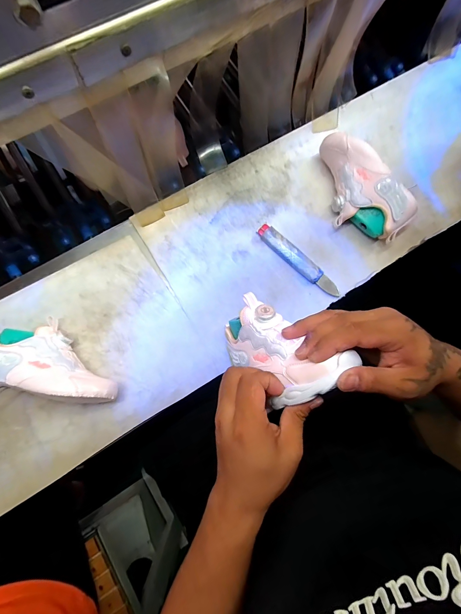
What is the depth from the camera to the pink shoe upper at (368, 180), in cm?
45.8
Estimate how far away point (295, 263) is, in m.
0.458
